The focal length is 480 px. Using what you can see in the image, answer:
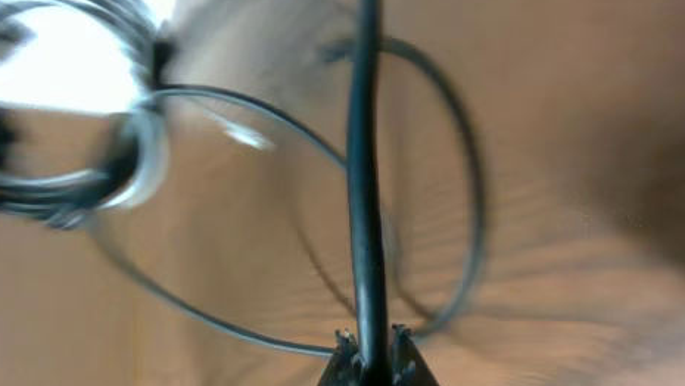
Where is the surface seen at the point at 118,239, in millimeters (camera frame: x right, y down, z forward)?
(-450, 94, 977)

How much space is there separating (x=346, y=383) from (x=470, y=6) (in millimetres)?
149

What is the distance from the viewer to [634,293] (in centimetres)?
11.9

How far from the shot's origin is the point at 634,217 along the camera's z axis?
0.120 metres

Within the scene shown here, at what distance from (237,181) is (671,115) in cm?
34.0

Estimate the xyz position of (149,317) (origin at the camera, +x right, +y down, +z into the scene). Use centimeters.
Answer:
(-31.2, 20.2, 78.0)

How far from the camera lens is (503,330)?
0.157 metres

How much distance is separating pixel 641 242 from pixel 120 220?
101.8 centimetres

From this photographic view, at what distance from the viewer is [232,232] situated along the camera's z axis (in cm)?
42.2

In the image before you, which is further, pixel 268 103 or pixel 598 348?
pixel 268 103

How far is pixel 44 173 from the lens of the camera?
0.949m

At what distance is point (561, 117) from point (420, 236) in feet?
0.251

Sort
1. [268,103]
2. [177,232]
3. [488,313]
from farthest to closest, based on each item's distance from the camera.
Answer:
[177,232] > [268,103] > [488,313]

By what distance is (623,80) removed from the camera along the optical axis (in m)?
0.124

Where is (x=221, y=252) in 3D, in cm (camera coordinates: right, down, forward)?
(-11.1, 5.6, 44.7)

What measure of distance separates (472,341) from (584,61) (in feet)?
0.328

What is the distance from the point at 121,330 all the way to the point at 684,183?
1.006 metres

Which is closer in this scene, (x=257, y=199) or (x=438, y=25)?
(x=438, y=25)

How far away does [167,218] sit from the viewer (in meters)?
0.679

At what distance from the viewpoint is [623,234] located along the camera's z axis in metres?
0.123

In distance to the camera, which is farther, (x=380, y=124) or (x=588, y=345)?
(x=380, y=124)

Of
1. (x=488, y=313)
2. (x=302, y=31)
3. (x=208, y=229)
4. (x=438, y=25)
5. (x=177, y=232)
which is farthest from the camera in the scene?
(x=177, y=232)

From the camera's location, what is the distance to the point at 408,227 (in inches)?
7.99
